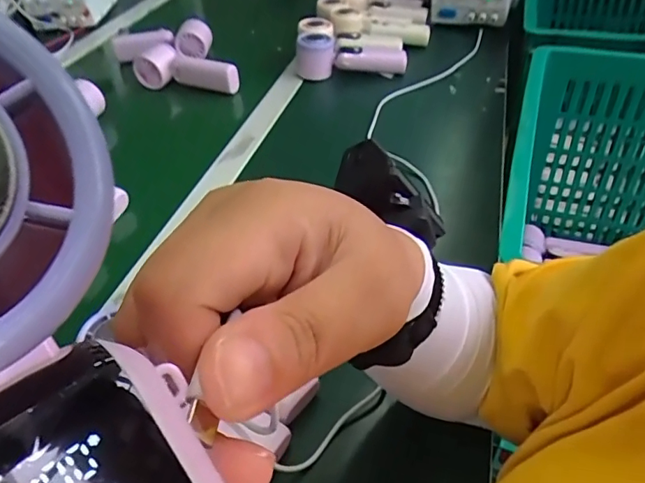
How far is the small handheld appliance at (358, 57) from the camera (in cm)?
81.6
